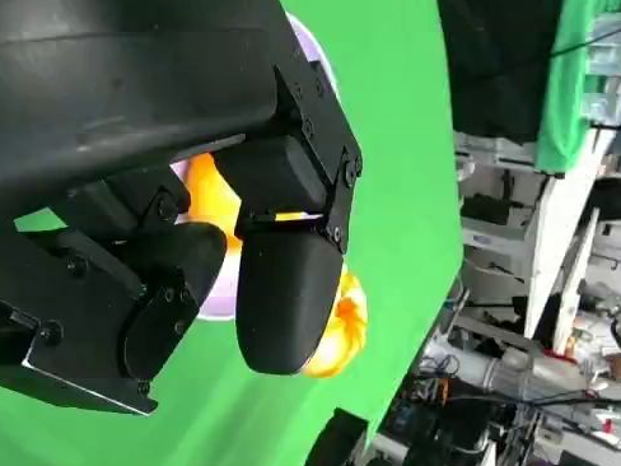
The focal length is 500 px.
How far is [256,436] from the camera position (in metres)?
0.453

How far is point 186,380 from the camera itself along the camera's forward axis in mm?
359

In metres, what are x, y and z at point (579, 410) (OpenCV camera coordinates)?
(1.604, 1.064, 2.992)

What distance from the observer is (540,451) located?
11.183ft

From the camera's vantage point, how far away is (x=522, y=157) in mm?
1052

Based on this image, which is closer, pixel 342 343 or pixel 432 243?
pixel 342 343

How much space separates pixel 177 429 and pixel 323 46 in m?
0.320

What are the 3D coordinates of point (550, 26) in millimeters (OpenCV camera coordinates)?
(386, -334, 837)

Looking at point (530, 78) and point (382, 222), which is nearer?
point (382, 222)

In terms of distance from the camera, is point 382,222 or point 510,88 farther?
point 510,88

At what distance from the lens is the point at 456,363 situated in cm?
321.9

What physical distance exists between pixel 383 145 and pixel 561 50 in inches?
20.02

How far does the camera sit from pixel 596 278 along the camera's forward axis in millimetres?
4031

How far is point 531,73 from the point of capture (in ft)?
2.990

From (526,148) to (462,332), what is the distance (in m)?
2.712

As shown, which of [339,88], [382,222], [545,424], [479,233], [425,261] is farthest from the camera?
[545,424]

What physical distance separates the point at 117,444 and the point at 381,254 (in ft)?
1.194

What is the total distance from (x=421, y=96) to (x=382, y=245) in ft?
0.581

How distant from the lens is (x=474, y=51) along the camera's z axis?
0.938m

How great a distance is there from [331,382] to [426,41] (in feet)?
1.293

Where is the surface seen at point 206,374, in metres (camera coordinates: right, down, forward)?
(-0.080, 0.109, 0.377)

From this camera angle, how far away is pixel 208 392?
38.3 centimetres

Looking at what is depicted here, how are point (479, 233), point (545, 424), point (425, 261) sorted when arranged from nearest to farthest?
1. point (425, 261)
2. point (479, 233)
3. point (545, 424)
